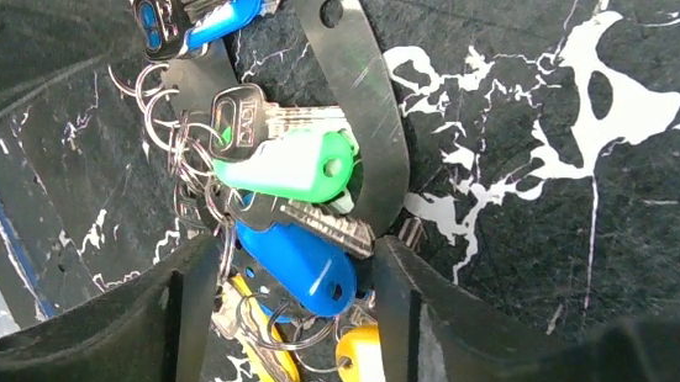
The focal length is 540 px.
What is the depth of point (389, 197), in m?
0.148
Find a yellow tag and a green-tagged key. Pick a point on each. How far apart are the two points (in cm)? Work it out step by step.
Yellow tag: at (360, 369), depth ≈ 15.8 cm
Green-tagged key: at (299, 165), depth ≈ 15.6 cm
Gap across the image ≈ 6.3 cm
Depth gap = 15.8 − 15.6 = 0.2 cm
Total distance = √(gap across the image² + depth gap²) = √(6.3² + 0.2²) = 6.3 cm
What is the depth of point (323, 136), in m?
0.155
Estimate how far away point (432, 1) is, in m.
0.132
